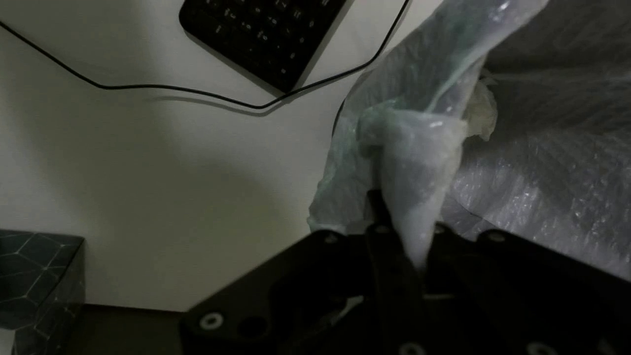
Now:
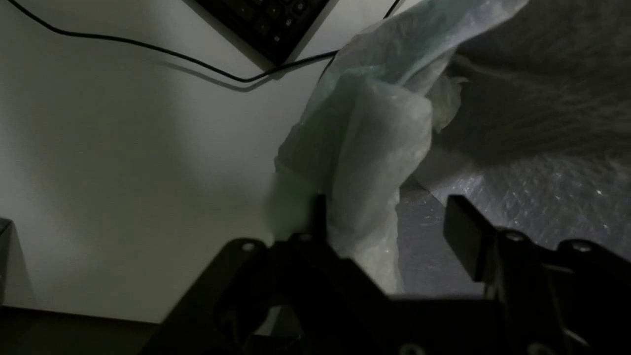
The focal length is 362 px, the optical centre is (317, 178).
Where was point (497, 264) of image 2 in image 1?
on the gripper
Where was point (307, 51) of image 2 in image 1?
[313, 74]
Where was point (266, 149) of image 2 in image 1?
[285, 164]
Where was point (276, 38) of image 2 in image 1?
[282, 71]
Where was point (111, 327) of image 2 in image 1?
[170, 318]
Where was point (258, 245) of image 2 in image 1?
on the gripper
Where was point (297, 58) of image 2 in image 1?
[304, 83]
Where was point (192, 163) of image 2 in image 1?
[221, 182]
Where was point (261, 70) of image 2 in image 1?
[273, 96]
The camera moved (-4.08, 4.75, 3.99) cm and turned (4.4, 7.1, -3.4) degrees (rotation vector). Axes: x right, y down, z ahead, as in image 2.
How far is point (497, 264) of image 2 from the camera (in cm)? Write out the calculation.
In image 1: it moves with the camera, so can't triangulate
Estimated depth: about 10.3 cm
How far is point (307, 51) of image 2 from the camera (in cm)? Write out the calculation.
In image 1: (313, 74)
Lens distortion: small
Without the rotation = (313, 74) rotated by (-4.4, -7.1, 3.4) degrees = (274, 101)
Parallax in y = 101 - 51 = 50 px
Pixels from centre = 101 - 178 = -77 px
Depth = (focal length * move down - pixels from centre * move ahead) / parallax = (362 * 4.75 - (-77) * 3.99) / 50 = (1719.5 - (-307.23)) / 50 = 2026.73 / 50 = 40.5 cm
